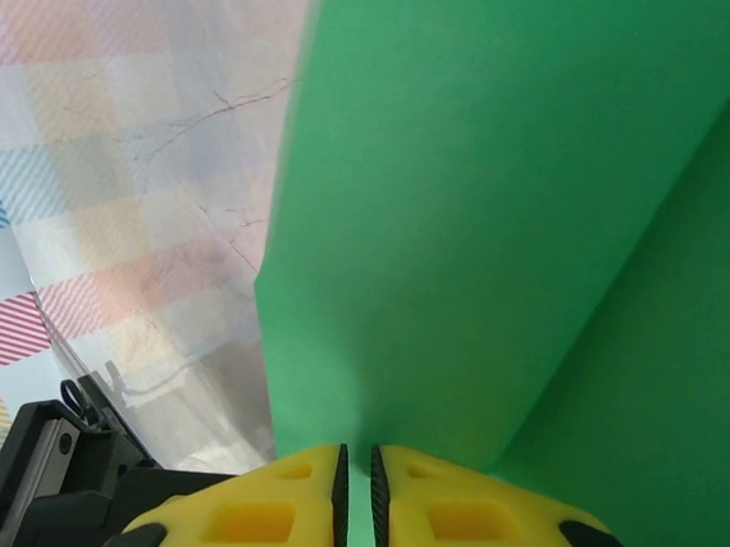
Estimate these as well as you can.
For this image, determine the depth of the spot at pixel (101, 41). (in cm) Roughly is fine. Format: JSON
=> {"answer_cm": 16}
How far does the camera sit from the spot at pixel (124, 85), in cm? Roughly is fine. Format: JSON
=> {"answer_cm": 16}
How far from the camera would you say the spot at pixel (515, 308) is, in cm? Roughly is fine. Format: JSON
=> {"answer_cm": 7}
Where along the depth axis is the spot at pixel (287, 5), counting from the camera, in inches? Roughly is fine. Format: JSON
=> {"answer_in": 4}
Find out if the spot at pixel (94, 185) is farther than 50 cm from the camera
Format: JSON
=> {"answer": false}
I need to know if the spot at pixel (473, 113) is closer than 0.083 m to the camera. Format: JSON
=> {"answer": true}
